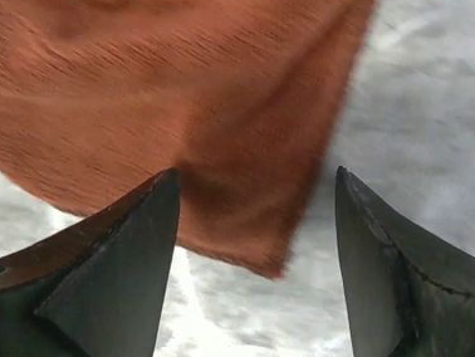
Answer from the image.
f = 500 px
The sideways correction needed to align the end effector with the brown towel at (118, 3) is 3.6cm left.
